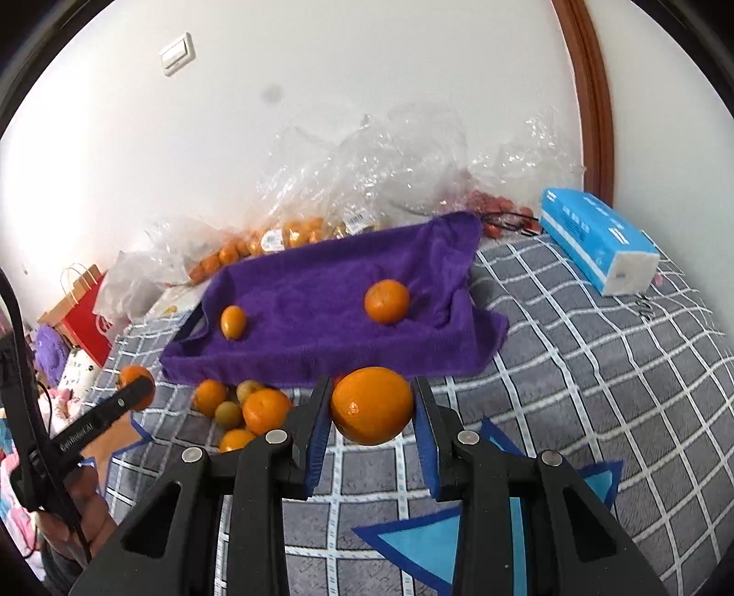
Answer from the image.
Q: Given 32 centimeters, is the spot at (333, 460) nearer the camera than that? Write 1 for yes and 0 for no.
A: 1
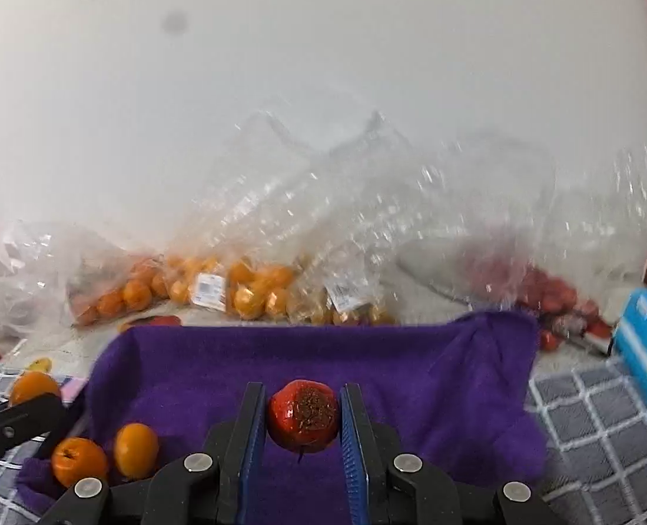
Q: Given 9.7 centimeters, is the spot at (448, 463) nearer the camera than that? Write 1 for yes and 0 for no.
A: 0
